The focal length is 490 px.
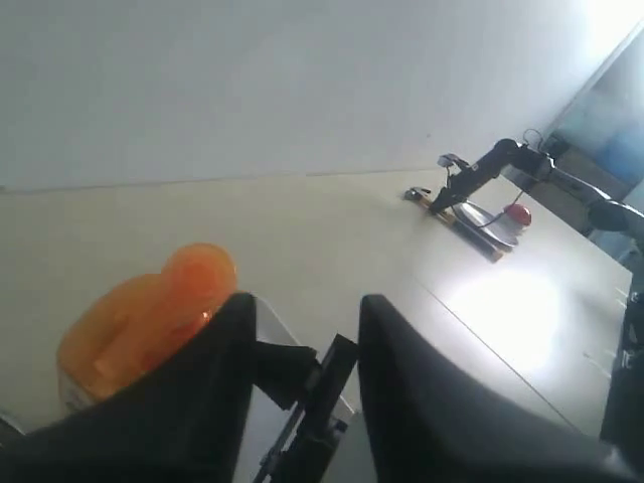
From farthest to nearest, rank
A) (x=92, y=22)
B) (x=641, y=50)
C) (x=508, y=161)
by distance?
1. (x=641, y=50)
2. (x=508, y=161)
3. (x=92, y=22)

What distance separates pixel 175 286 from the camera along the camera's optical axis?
19.1 cm

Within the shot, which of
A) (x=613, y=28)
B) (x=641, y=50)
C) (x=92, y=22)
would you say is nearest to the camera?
(x=92, y=22)

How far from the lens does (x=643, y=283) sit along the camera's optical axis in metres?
1.586

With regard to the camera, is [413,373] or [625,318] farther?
[625,318]

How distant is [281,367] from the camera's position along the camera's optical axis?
0.291m

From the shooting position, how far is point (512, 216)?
1349mm

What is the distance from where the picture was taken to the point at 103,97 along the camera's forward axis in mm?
552

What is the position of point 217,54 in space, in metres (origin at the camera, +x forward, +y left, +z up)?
(0.622, 0.128, 0.205)

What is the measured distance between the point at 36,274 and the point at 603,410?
864mm

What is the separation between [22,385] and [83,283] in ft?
0.420

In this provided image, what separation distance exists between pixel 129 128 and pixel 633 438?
35.56 inches

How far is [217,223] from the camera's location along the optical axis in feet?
2.336

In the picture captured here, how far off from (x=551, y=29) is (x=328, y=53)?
0.845 metres

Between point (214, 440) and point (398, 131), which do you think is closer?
point (214, 440)

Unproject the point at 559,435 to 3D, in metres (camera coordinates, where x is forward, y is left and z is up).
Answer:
(0.057, -0.027, -0.024)

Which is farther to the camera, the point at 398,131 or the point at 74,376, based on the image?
the point at 398,131

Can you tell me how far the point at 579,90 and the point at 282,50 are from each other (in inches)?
61.71

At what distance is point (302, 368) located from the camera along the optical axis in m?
0.290

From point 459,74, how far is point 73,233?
88.4 centimetres

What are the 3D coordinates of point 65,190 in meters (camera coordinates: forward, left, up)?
(0.606, 0.308, 0.034)

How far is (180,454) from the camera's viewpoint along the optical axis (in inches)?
2.23

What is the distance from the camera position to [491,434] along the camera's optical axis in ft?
0.188
